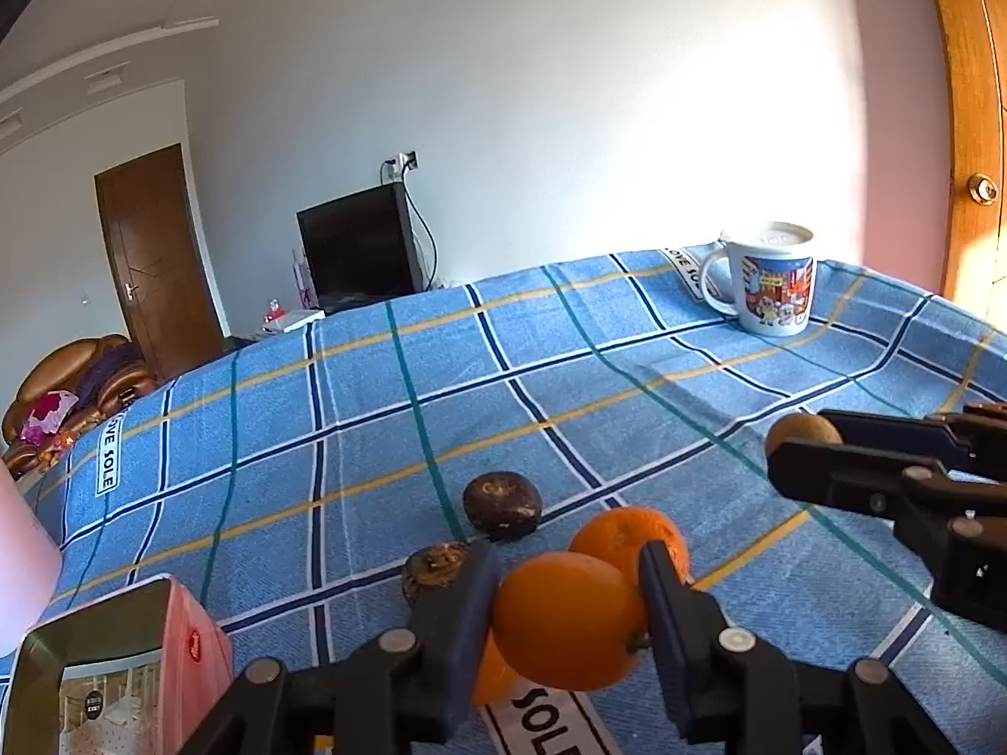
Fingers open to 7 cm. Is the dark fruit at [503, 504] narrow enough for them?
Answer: Yep.
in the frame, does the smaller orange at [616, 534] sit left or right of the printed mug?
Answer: left
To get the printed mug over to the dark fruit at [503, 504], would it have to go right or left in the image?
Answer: left
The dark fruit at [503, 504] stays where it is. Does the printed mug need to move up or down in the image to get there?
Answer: down
